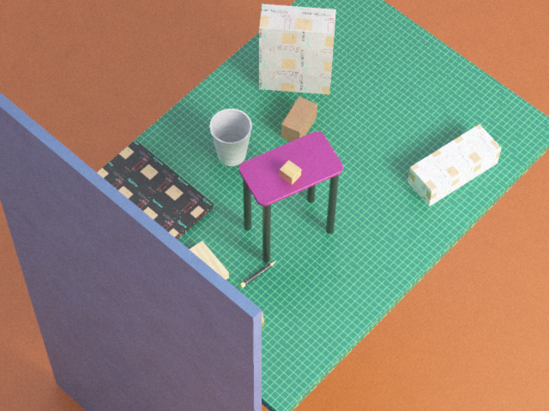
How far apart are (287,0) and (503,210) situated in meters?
0.93

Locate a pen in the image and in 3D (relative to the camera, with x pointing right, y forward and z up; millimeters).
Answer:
(256, 275), at (-36, 3014, -144)

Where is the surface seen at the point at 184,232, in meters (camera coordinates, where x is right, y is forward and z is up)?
(-0.190, 3.065, -0.057)

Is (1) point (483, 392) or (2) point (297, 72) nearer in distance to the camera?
(2) point (297, 72)

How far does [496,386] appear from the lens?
12.228 ft

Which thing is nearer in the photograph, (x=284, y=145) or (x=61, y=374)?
(x=284, y=145)

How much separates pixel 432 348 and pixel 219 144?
1.01 m

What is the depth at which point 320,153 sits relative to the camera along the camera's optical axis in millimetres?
2883

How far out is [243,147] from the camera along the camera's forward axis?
3.10m

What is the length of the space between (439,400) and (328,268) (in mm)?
824

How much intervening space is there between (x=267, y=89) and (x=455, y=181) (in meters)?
0.48

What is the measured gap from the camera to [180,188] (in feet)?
10.18

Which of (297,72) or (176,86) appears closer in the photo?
(297,72)

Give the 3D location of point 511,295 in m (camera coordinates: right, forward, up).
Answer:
(0.626, 3.858, -0.239)

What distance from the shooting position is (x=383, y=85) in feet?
10.72

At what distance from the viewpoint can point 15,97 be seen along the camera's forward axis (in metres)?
4.16

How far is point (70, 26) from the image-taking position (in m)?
4.29

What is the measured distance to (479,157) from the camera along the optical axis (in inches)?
121.98

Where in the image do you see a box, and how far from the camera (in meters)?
(296, 48), 3.115 meters
